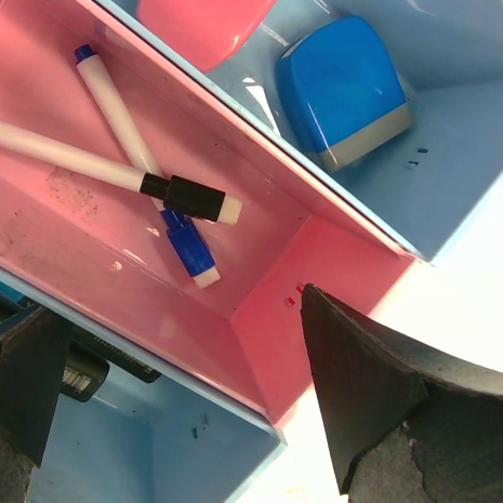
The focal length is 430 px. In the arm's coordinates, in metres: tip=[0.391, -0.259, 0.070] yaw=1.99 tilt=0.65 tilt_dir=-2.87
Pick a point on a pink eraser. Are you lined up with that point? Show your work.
Pink eraser: pixel (204, 21)
Where the gripper would land if lowered vertically: (175, 258)
Error right in the image: about 0.010 m
Error up in the image: about 0.096 m
Image right, in the arm's axes = (cos(yaw), sin(yaw)) = (cos(1.99), sin(1.99)) = (-0.407, 0.913)
Image up, in the arm's axes = (-sin(yaw), cos(yaw)) = (-0.913, -0.407)
Move = error right * image right + error up * image up = 0.010 * (-0.407, 0.913) + 0.096 * (-0.913, -0.407) = (-0.092, -0.030) m
Goal = tip + move = (0.391, -0.259) + (-0.092, -0.030) = (0.299, -0.289) m
Length of the move = sqrt((-0.092)^2 + (-0.030)^2) = 0.097 m
Lined up (within 0.02 m)? 0.097 >= 0.02, so no
